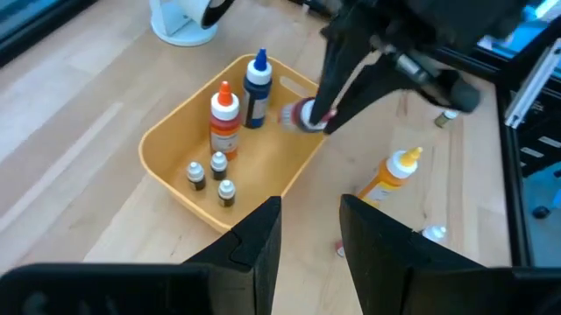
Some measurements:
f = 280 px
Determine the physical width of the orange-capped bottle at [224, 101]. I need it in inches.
1.2 inches
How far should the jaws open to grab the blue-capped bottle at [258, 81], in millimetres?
30 millimetres
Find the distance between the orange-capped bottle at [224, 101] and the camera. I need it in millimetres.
270 millimetres
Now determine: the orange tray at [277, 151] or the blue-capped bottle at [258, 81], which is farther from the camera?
the orange tray
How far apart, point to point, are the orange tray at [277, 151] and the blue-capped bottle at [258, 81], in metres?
0.105 metres
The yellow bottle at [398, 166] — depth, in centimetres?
29.4 centimetres
